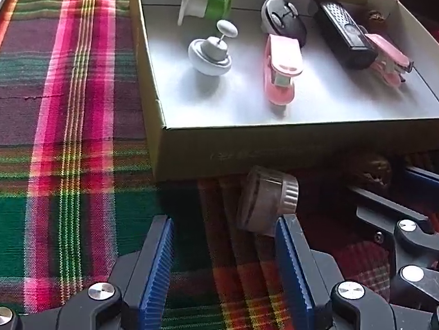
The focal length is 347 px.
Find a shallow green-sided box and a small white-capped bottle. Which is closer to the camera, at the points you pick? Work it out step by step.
Shallow green-sided box: pixel (281, 148), depth ≈ 15.0 cm
Small white-capped bottle: pixel (268, 199), depth ≈ 12.9 cm
Compare the depths: 12.9 < 15.0
Answer: small white-capped bottle
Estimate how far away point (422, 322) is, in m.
0.067
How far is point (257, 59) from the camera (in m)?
0.219
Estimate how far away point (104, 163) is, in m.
0.149
